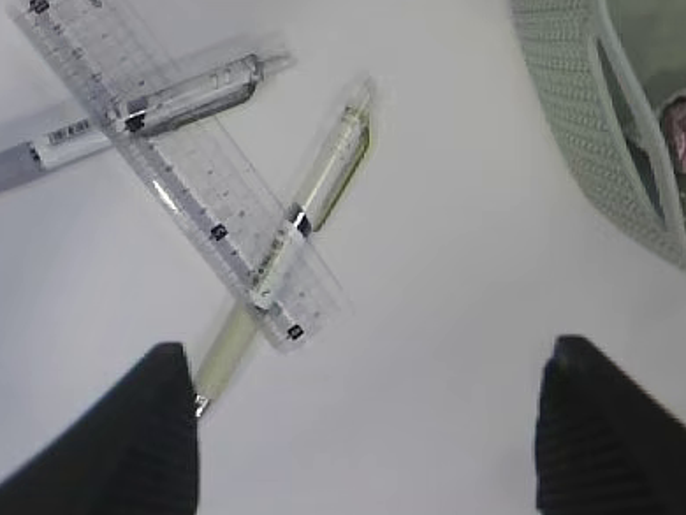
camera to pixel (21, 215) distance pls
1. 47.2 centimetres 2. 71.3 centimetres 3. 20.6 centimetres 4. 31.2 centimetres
4. 31.2 centimetres
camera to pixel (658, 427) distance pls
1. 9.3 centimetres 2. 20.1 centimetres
1. 9.3 centimetres
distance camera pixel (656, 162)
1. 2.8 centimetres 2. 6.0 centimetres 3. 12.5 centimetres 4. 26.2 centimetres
4. 26.2 centimetres
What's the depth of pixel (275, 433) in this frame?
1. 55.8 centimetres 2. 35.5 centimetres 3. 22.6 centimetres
2. 35.5 centimetres
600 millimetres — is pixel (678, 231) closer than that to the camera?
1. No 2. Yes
2. Yes
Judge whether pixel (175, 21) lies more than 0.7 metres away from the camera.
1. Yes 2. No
2. No
